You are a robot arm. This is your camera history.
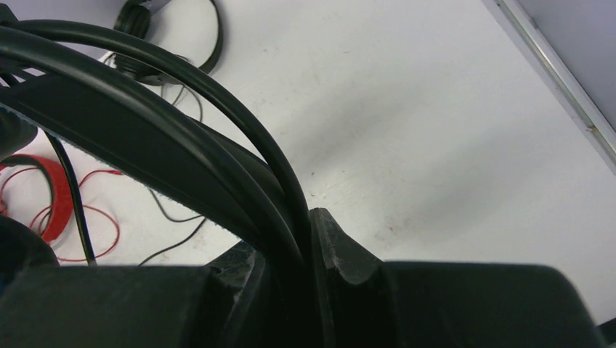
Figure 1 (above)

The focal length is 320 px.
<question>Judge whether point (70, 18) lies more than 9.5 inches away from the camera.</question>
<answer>Yes.</answer>
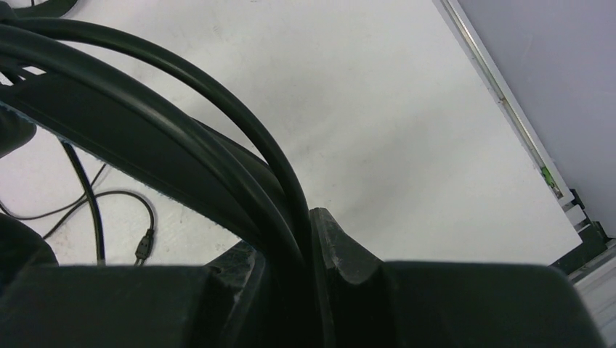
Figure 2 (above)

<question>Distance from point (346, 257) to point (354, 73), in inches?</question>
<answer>12.6</answer>
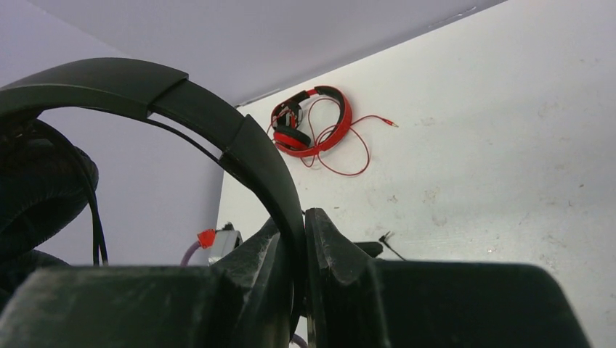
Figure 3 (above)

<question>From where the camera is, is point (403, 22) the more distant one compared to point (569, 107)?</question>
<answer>Yes.</answer>
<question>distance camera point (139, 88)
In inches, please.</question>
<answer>3.1</answer>
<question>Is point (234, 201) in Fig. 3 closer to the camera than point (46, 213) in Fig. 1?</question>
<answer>No.</answer>
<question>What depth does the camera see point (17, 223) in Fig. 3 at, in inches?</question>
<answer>5.0</answer>
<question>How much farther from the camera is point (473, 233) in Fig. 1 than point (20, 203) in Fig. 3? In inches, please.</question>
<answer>11.2</answer>
